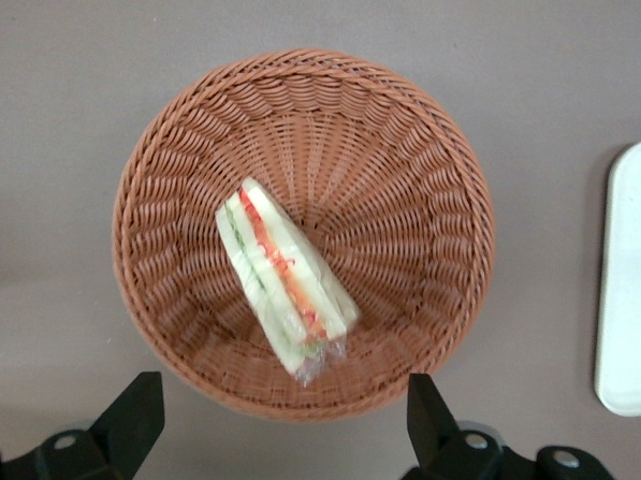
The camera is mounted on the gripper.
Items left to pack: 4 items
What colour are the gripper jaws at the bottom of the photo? The gripper jaws are black.
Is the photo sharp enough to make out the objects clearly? Yes, mostly sharp
Pick the farther one: the spot at pixel (603,84) or the sandwich at pixel (286,278). the spot at pixel (603,84)
Relative to the camera, is the spot at pixel (227,146) nearer than the spot at pixel (389,430)? (yes/no) yes
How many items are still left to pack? 4 items
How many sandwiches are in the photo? Just one
